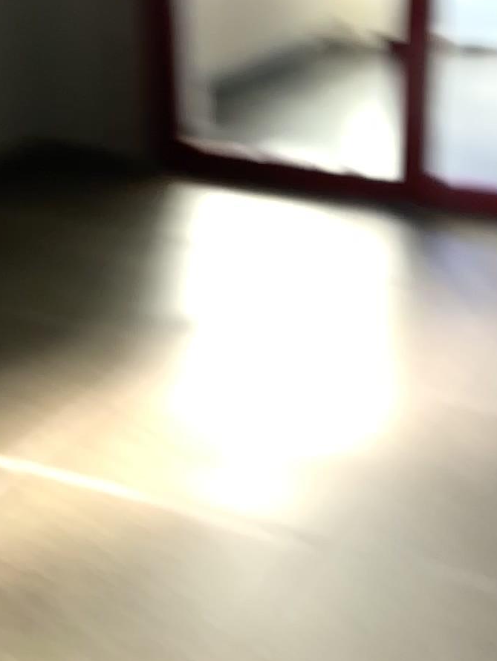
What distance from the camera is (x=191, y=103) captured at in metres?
4.76

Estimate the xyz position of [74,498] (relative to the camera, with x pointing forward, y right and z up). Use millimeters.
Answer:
(2531, -359, -349)

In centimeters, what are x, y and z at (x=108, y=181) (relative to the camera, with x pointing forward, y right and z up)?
(453, -52, 56)

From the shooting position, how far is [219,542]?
2.37 metres

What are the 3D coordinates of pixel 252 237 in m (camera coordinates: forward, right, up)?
(3.99, 0.02, 0.31)

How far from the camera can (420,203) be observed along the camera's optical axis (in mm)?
4209

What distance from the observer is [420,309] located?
341 centimetres

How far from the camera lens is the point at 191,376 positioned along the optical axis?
120 inches

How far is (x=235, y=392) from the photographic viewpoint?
295 cm

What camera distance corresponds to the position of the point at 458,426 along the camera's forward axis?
2770 millimetres

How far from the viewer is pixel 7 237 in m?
3.99

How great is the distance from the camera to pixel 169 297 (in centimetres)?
352
